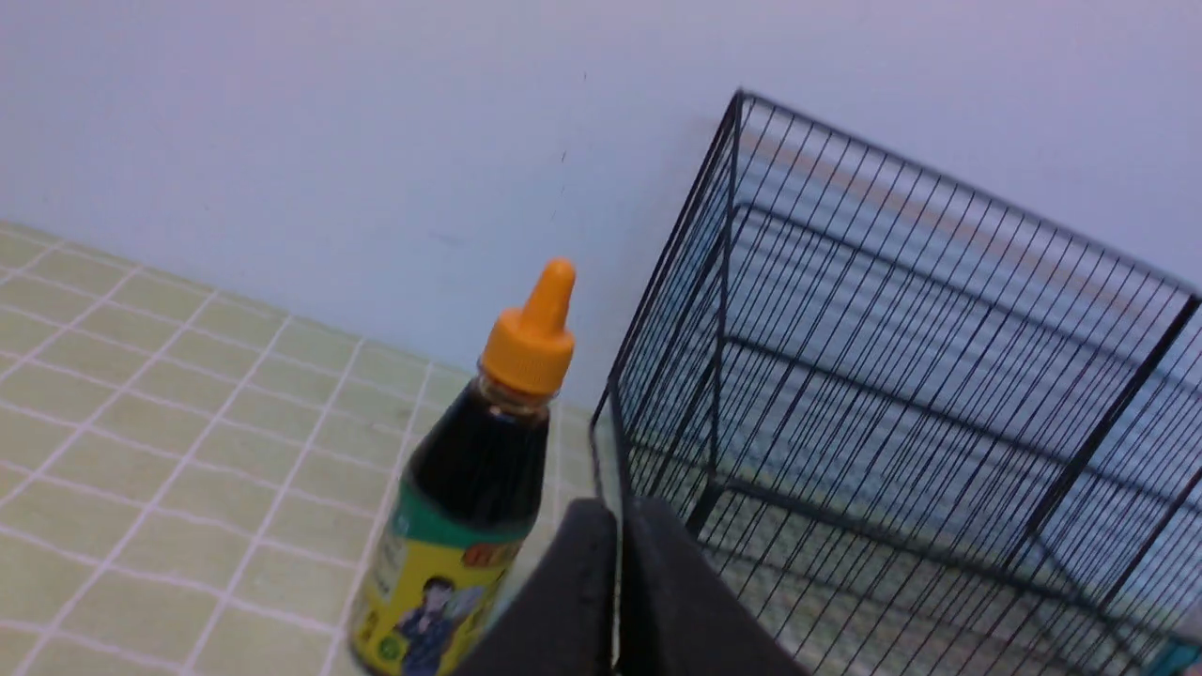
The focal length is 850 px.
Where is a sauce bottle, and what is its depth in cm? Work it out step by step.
Location: (470, 489)
Edges: (416, 448), (541, 495)
Span in pixels = sqrt((541 - 416)^2 + (495 - 448)^2) = 134 px
True span: about 5.0 cm
Depth = focal length * true span / span in pixels = 850 * 5.0 / 134 = 31.7 cm
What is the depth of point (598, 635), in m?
0.08
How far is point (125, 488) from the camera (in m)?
0.38
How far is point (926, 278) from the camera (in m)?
0.57
